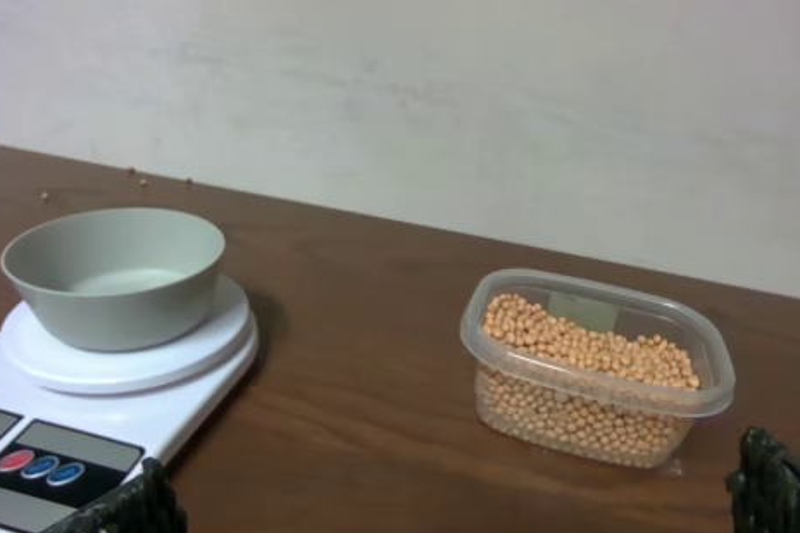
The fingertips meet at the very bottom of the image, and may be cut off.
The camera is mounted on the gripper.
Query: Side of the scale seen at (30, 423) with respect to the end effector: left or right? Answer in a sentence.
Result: For the scale, it's left.
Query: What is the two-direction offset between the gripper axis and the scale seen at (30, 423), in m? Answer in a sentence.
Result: Move the gripper 0.218 metres left and 0.106 metres down.
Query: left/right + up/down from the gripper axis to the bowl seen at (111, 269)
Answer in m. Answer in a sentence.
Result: To line the gripper up with the bowl seen at (111, 269) in its own frame, it should move 0.227 metres left and 0.063 metres down.
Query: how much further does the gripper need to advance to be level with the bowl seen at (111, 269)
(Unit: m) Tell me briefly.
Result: 0.283 metres more.
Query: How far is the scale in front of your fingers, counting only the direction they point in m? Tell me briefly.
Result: The scale: 0.167 metres.
